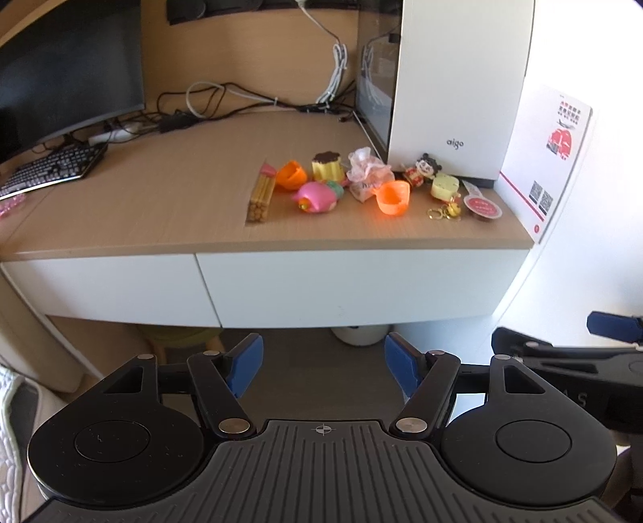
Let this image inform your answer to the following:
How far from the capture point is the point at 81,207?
1.319ft

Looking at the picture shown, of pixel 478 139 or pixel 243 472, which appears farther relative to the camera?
pixel 478 139

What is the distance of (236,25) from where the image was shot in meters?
0.52

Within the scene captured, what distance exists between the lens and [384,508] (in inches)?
1.49

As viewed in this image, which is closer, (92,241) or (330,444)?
(330,444)

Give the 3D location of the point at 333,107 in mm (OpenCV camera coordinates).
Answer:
(12, -419, 700)

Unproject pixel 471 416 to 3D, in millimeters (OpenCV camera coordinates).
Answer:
(35, 36, 61)

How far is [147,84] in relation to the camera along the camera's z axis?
555 millimetres

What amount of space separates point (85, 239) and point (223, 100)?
505mm

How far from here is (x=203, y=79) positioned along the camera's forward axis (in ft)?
1.96

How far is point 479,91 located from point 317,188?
0.33 meters

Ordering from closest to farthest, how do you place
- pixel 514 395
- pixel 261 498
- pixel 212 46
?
pixel 261 498 < pixel 514 395 < pixel 212 46

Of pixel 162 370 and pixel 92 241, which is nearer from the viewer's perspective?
pixel 162 370

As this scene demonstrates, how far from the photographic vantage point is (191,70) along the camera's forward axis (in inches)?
22.47

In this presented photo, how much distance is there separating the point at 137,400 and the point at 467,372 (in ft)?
0.33

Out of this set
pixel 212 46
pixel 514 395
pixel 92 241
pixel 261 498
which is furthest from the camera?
pixel 212 46

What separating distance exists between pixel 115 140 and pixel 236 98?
351 mm

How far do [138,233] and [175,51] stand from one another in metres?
0.52

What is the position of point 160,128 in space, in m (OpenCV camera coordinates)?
(-0.438, -0.362, 0.625)

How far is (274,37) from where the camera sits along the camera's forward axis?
56.3 cm

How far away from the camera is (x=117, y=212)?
393 mm

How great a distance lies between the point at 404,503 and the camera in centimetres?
3.9

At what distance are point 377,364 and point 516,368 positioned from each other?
3.635 ft
